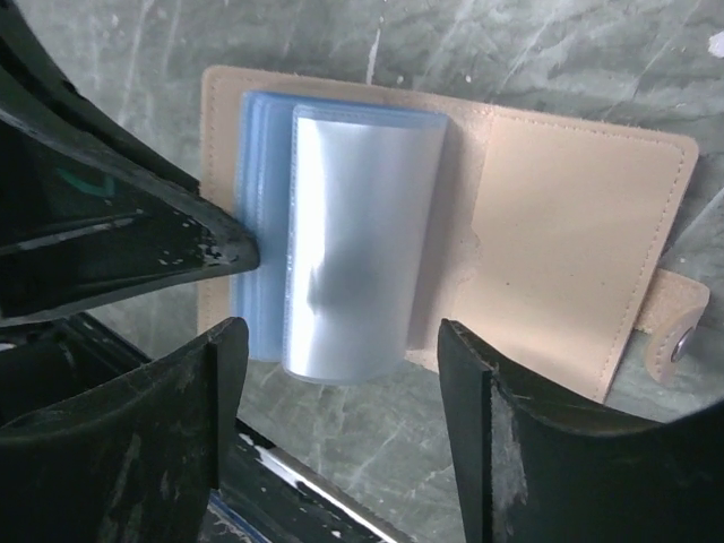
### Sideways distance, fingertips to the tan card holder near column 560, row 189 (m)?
Just about 0.073 m to the right.

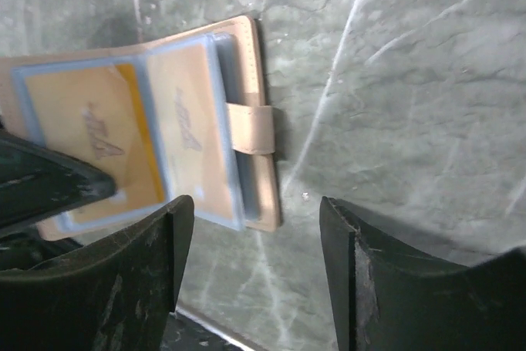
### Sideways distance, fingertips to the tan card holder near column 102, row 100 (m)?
Just about 0.087 m to the left.

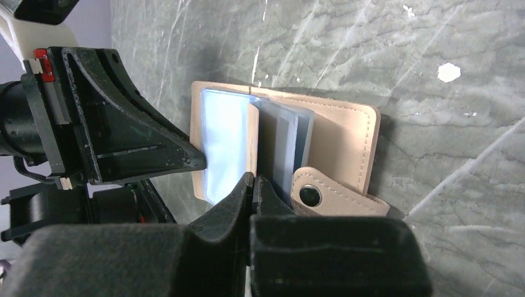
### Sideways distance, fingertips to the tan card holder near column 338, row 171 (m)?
Just about 0.040 m to the right.

